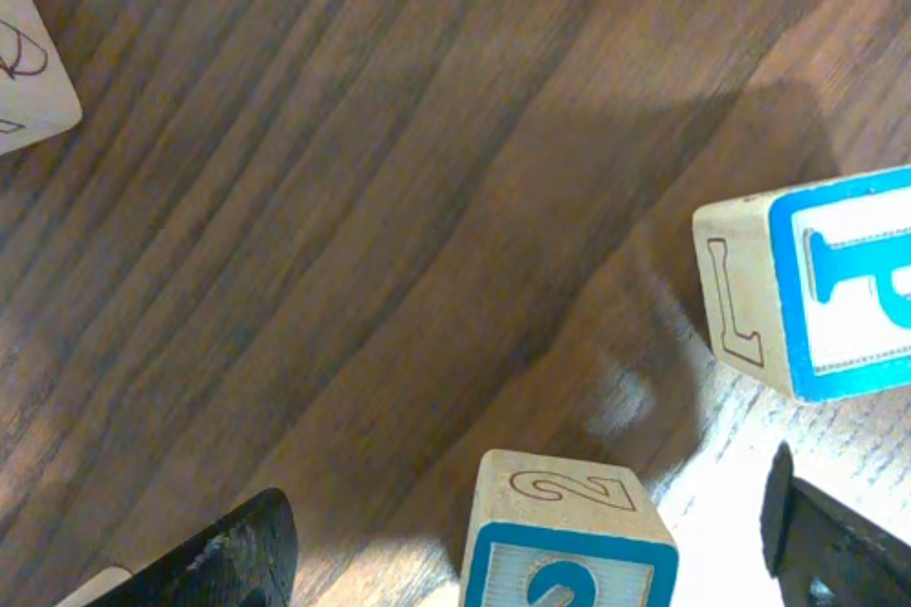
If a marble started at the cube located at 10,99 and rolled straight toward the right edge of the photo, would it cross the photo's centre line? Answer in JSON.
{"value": "yes"}
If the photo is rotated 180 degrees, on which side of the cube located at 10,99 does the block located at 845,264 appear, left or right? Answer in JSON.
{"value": "left"}
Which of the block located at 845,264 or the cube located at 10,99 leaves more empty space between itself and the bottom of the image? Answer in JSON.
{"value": "the cube"}
